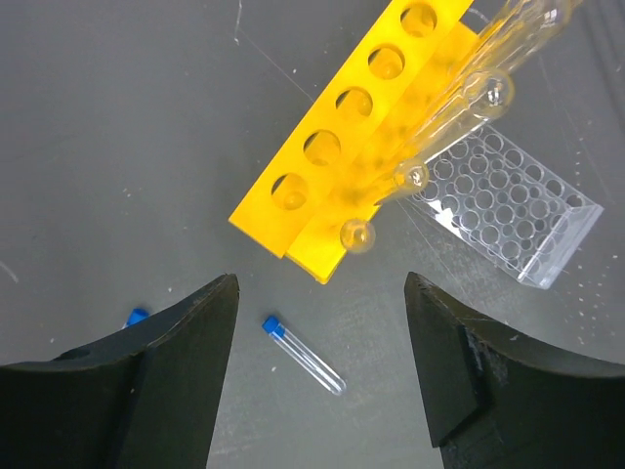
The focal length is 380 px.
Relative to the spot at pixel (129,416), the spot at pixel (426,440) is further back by 24.6 centimeters.
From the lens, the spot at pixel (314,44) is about 31.3 centimeters away.
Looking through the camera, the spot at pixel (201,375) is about 10.6 centimeters away.
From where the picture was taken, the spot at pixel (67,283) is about 30.9 centimeters away.
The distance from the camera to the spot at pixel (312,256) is 29.9 centimeters.
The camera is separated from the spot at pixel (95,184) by 31.0 centimeters.
